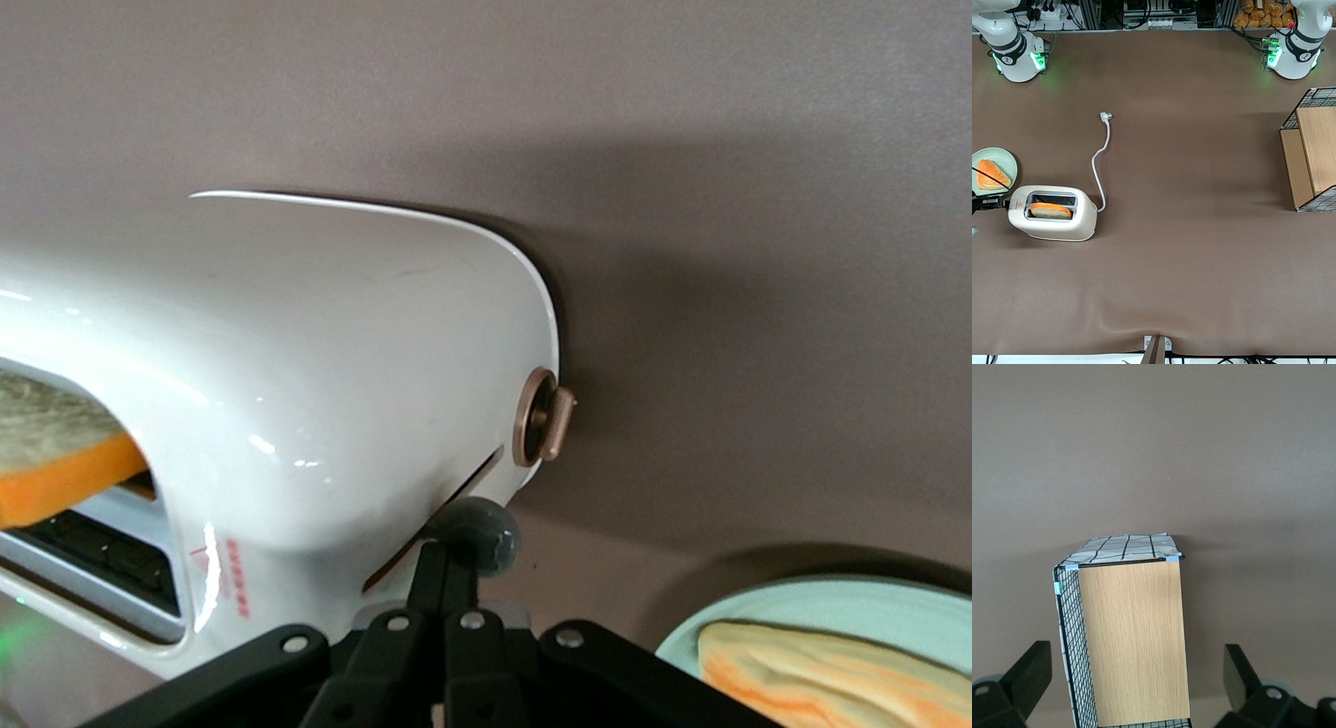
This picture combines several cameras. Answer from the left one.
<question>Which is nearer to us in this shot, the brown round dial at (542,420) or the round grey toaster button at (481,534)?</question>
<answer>round grey toaster button</answer>
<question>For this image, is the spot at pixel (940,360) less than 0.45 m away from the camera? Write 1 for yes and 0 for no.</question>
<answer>1</answer>
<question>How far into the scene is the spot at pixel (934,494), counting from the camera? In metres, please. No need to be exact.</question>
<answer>0.22</answer>
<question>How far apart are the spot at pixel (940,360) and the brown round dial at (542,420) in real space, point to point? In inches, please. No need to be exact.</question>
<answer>6</answer>
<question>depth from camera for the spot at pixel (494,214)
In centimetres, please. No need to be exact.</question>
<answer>25</answer>
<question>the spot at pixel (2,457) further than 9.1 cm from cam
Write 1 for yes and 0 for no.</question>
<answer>1</answer>
